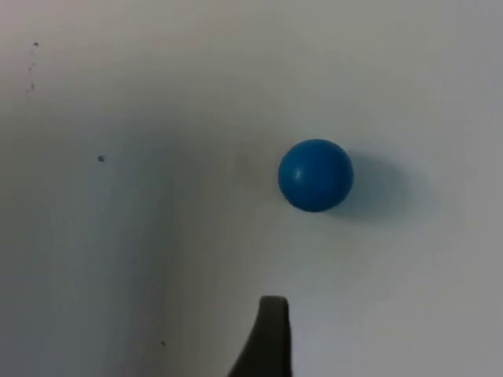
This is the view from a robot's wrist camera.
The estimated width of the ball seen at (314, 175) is 4.3 cm.
